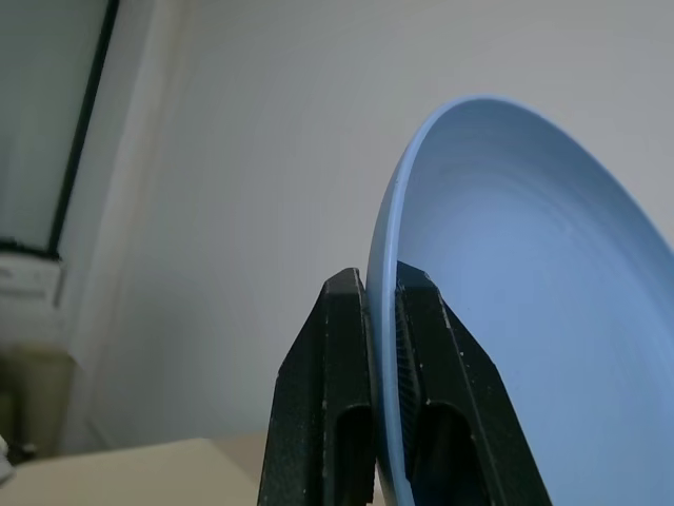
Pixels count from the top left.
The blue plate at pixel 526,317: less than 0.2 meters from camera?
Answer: yes
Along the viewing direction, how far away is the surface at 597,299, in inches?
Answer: approximately 6.8 inches
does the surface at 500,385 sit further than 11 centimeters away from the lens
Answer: no
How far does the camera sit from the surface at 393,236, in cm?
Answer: approximately 7.7 centimeters
